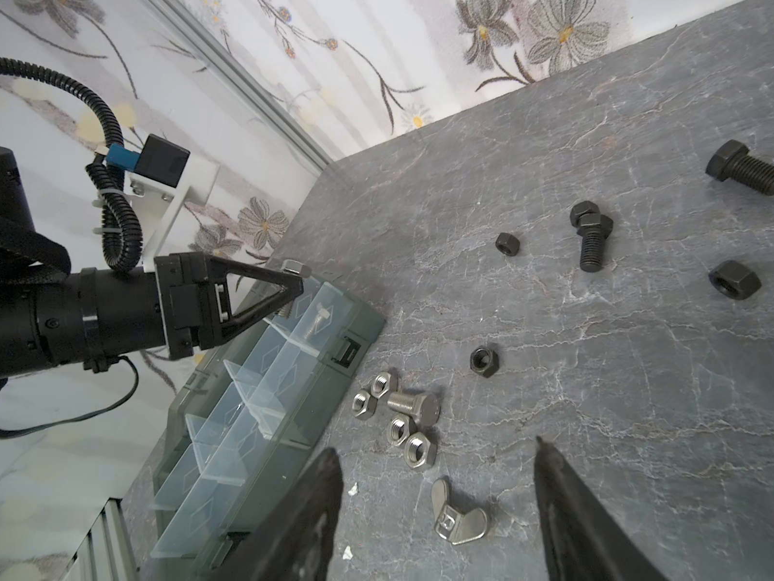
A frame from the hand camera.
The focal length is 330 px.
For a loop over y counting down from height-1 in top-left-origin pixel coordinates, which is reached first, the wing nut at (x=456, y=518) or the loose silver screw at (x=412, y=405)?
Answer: The wing nut.
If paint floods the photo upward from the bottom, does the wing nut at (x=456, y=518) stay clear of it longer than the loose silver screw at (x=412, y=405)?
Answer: No.
